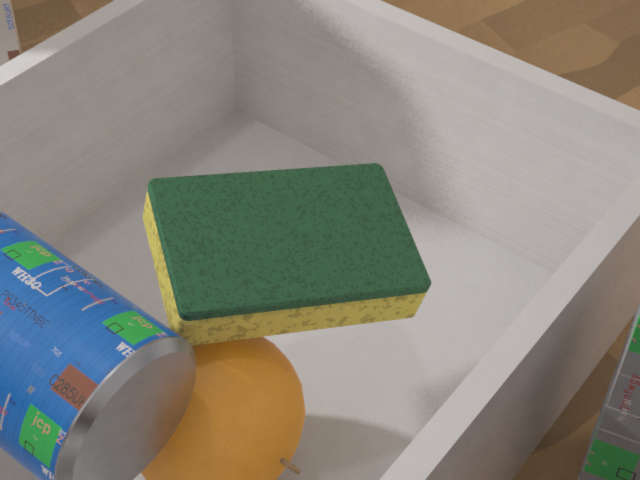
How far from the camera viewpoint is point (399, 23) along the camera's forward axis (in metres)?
0.564

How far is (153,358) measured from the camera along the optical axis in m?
0.381

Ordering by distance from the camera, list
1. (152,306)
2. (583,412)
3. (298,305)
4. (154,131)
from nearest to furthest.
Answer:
(298,305) → (583,412) → (152,306) → (154,131)

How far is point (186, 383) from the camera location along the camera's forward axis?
16.30 inches

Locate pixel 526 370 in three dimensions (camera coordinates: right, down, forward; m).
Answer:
(0.082, 0.052, 0.417)

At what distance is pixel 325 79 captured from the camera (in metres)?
0.625

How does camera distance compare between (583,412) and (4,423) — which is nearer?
(4,423)

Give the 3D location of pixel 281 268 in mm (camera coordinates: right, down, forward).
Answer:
(-16, 12, 450)

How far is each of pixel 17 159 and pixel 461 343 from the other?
0.253m

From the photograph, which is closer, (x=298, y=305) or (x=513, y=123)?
(x=298, y=305)

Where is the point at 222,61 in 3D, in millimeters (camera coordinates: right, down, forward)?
(-61, -112, 660)

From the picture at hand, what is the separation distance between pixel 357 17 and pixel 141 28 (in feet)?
0.394

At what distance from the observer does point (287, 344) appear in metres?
0.555

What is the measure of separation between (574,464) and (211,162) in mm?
289

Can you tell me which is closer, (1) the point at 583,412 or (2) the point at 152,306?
(1) the point at 583,412

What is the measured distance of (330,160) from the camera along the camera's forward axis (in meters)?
0.662

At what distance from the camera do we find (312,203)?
477 mm

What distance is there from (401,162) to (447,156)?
0.036 metres

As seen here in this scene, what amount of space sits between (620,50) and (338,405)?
1.266 ft

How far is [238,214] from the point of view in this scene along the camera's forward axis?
1.519 feet

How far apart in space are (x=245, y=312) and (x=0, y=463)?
0.512ft

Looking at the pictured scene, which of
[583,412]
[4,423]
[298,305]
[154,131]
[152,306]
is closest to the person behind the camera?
[4,423]

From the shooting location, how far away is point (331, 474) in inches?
19.66
